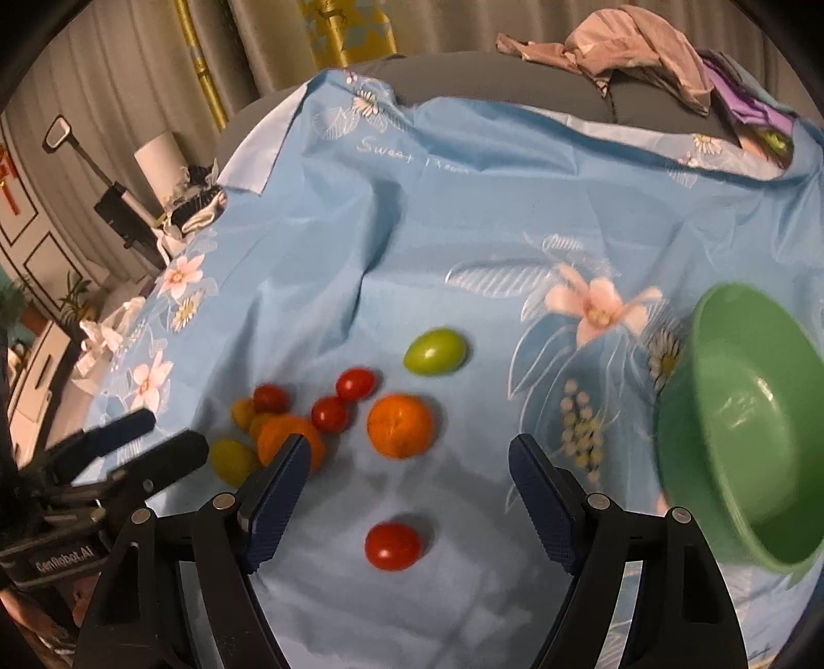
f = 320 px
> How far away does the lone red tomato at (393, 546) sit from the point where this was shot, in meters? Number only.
0.145
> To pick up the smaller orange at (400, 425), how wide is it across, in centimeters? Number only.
4.2
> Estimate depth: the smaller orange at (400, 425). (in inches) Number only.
7.1
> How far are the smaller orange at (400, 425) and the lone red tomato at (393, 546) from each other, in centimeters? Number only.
7.0
